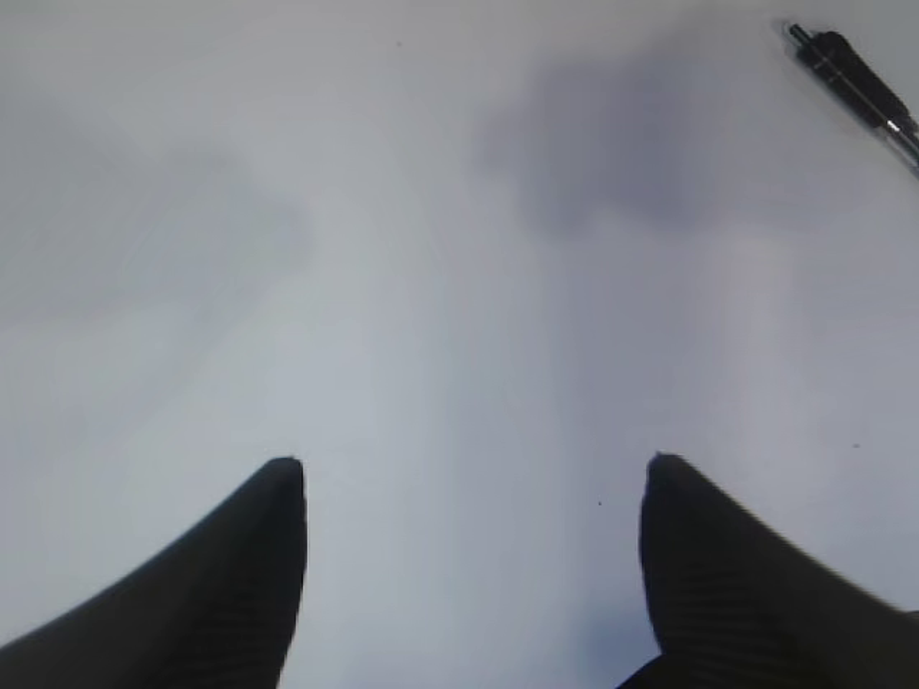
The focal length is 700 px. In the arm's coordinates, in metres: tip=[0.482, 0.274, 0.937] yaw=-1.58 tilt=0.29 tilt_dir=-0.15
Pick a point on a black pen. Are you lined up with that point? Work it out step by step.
Black pen: at (824, 53)
Going straight down, the gripper lands at: (450, 367)
Error right in the picture ≈ 0.142 m
Error up in the picture ≈ 0.120 m
Picture right, in the arm's axes = (cos(yaw), sin(yaw)) = (cos(-1.58), sin(-1.58)) = (-0.009, -1.000)
Picture up, in the arm's axes = (-sin(yaw), cos(yaw)) = (1.000, -0.009)
Move = error right * picture right + error up * picture up = 0.142 * (-0.009, -1.000) + 0.120 * (1.000, -0.009) = (0.119, -0.143) m
Target = tip + move = (0.482, 0.274) + (0.119, -0.143) = (0.601, 0.131) m
Distance to move = sqrt(0.119^2 + (-0.143)^2) = 0.186 m
Lined up (within 0.02 m)? 0.186 >= 0.02, so no
